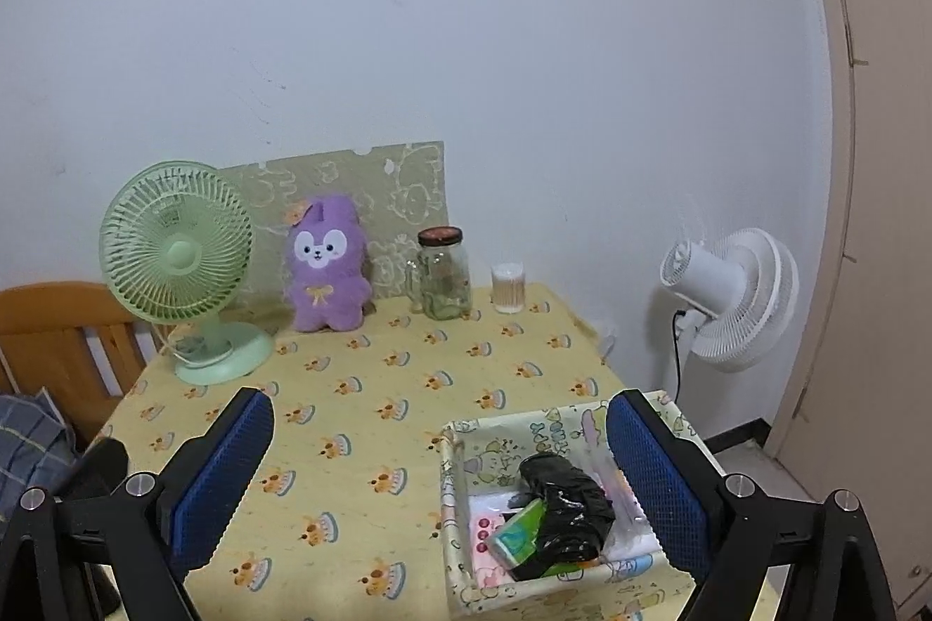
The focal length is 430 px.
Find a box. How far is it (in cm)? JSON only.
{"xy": [483, 453], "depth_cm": 32.7}
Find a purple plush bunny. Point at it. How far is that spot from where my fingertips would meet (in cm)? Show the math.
Where the fingertips would meet: at (442, 393), depth ≈ 12.9 cm
Purple plush bunny: at (330, 291), depth ≈ 67.2 cm
Forward = object depth - fingertip depth = 67.2 - 12.9 = 54.3 cm
Right of the fingertips ≈ -17.2 cm
Down from the fingertips ≈ -0.9 cm
Total distance = sqrt(forward^2 + right^2 + down^2) = sqrt(54.3^2 + (-17.2)^2 + (-0.9)^2) = 57.0 cm
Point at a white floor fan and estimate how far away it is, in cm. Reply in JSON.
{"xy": [736, 284], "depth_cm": 66.1}
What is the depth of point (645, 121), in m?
0.740
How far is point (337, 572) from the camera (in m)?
0.289
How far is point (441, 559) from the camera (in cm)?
30.0
